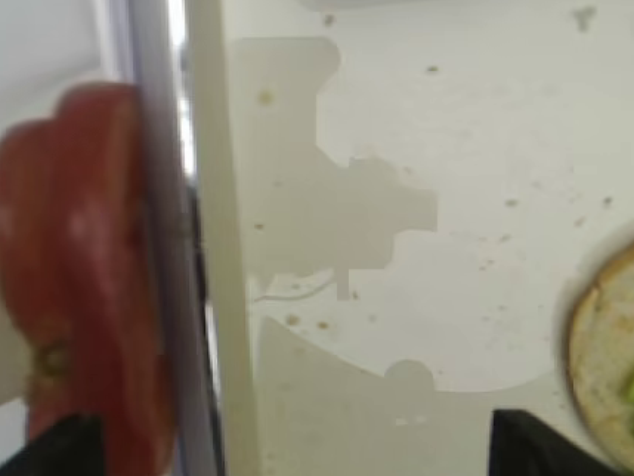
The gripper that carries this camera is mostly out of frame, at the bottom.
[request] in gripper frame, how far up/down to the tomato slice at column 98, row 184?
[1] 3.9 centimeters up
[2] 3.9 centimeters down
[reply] 1
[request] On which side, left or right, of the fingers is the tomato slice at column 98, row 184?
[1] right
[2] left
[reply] 2
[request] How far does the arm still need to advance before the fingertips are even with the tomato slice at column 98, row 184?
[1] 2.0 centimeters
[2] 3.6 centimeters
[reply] 2
